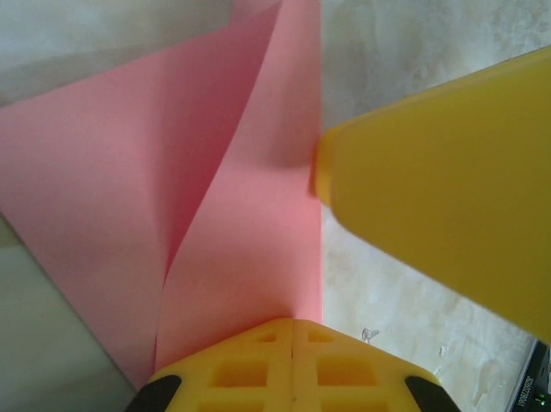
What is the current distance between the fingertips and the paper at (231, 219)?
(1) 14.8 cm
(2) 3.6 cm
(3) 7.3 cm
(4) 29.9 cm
(2)
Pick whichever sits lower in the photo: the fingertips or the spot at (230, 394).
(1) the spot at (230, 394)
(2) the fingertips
(1)
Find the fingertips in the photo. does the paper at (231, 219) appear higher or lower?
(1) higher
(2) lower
(1)
